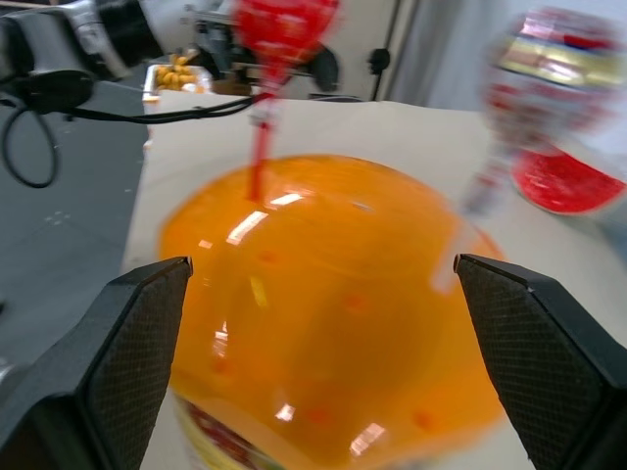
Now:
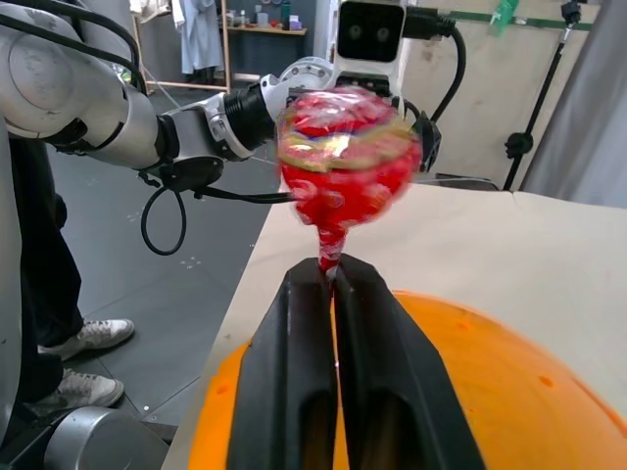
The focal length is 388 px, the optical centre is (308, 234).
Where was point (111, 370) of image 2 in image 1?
out of view
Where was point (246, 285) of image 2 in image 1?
[144, 209]
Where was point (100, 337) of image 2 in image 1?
out of view
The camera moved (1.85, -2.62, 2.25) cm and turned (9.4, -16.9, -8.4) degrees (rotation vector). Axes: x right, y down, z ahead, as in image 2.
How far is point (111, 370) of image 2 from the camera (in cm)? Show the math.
Same point in image 1: out of view, so can't triangulate
Depth ≈ 99.7 cm
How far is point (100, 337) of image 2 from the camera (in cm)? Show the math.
Same point in image 1: out of view, so can't triangulate
Depth ≈ 101.8 cm
